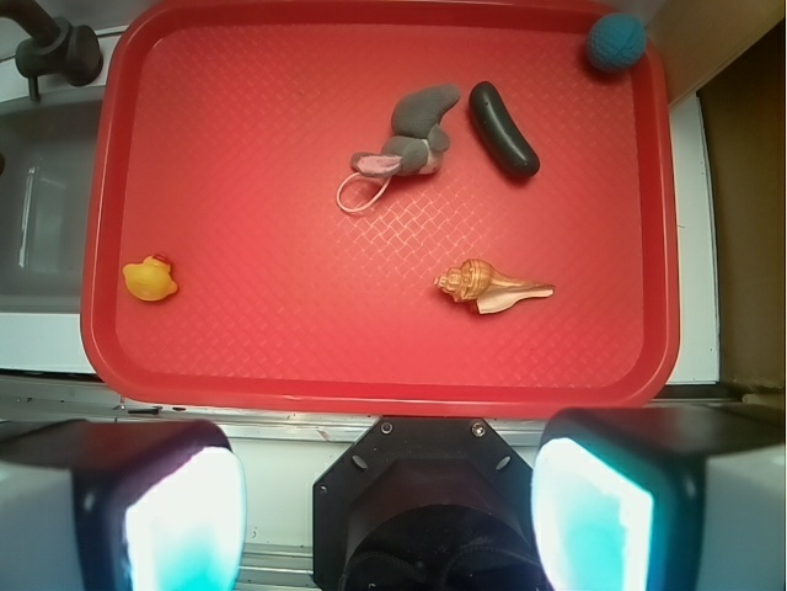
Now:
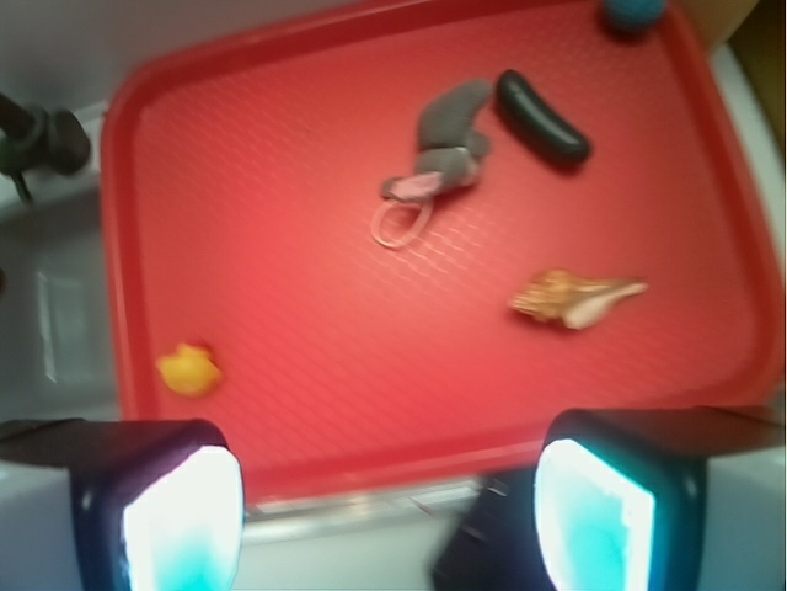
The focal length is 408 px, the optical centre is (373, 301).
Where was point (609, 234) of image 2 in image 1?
[535, 243]
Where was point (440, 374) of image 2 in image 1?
[365, 329]
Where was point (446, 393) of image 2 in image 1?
[367, 346]
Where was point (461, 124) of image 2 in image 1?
[429, 120]
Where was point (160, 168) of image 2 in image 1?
[161, 96]
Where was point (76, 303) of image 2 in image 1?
[61, 201]
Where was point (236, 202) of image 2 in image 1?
[223, 142]
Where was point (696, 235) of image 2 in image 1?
[611, 261]
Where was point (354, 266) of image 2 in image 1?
[313, 222]
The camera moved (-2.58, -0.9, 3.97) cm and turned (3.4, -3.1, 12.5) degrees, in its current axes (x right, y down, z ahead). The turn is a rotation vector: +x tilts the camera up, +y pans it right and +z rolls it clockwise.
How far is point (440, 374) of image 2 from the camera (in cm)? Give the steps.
In image 1: (365, 329)
Lens distortion: small
Without the rotation = (365, 329) rotated by (-3.4, 3.1, -12.5) degrees = (396, 352)
Disparity in x = 396 - 440 = -44 px
Pixels from centre = 396 - 373 = 23 px
Depth = (focal length * move right - pixels from centre * move ahead) / disparity = (408 * (-2.58) - 23 * 3.97) / (-44) = (-1052.64 - 91.31) / (-44) = -1143.95 / (-44) = 26.0 cm
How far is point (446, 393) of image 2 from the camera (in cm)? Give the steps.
In image 1: (367, 346)
Lens distortion: small
Without the rotation = (367, 346) rotated by (-3.4, 3.1, -12.5) degrees = (402, 368)
Disparity in x = 402 - 446 = -44 px
Pixels from centre = 402 - 373 = 29 px
Depth = (focal length * move right - pixels from centre * move ahead) / disparity = (408 * (-2.58) - 29 * 3.97) / (-44) = (-1052.64 - 115.13) / (-44) = -1167.77 / (-44) = 26.5 cm
